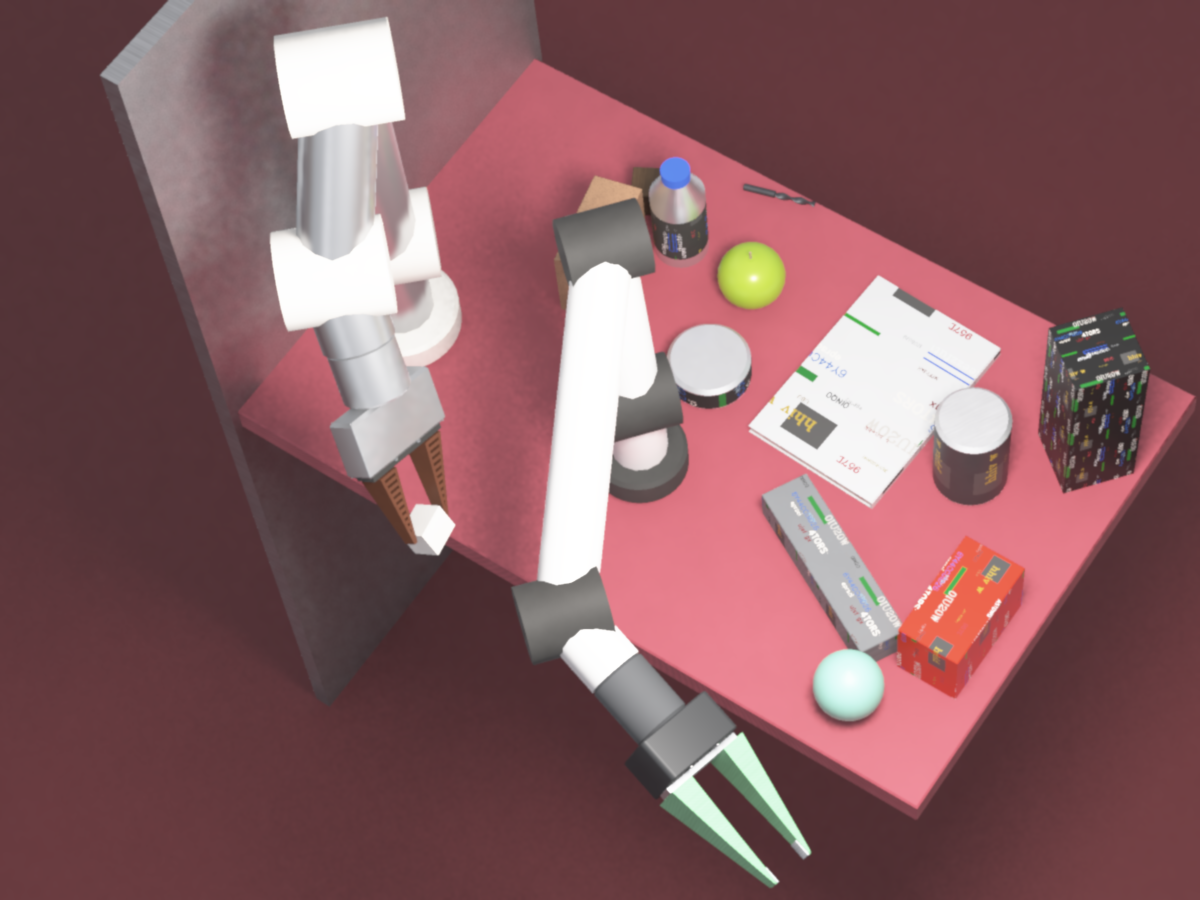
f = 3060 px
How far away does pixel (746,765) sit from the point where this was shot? Approx. 2.73m.
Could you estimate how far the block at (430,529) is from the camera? Approx. 2.85m.
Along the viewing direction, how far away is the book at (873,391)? Approx. 3.07m.
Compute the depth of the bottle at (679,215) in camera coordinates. Approx. 3.10m.
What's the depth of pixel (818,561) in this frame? Approx. 2.95m.
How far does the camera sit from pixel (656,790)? Approx. 2.72m.
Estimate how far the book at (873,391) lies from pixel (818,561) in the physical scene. Approx. 0.22m.
